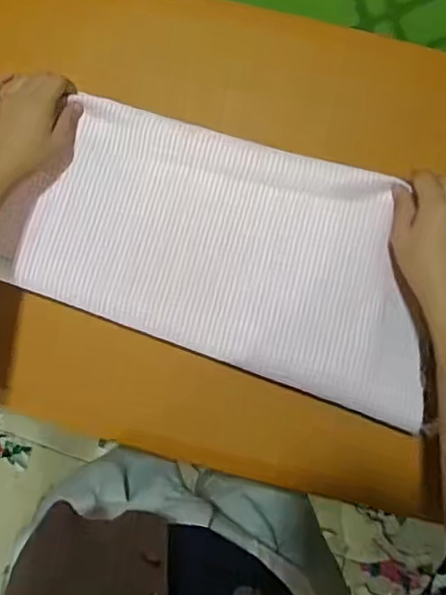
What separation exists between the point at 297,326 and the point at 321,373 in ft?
0.161

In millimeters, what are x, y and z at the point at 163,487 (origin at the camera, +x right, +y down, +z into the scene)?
(-63, 179, 588)

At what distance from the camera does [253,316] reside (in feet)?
1.862

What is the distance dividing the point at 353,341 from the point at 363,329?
0.015m

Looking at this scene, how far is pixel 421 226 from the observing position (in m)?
0.457

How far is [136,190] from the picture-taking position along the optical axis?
1.765ft

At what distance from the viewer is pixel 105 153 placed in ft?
1.688

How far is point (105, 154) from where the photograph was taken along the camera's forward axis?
51.5cm

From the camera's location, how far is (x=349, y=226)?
1.742 feet

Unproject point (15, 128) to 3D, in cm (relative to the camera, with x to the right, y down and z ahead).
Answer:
(-17.8, -14.7, 43.0)

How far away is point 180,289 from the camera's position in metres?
0.567

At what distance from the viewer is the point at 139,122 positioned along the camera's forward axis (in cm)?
51.4

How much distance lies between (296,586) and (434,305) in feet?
0.810

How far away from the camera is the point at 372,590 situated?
4.023ft

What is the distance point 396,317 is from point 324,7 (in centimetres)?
70.6

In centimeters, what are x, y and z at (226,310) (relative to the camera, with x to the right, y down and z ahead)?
(0.2, 0.5, 57.0)
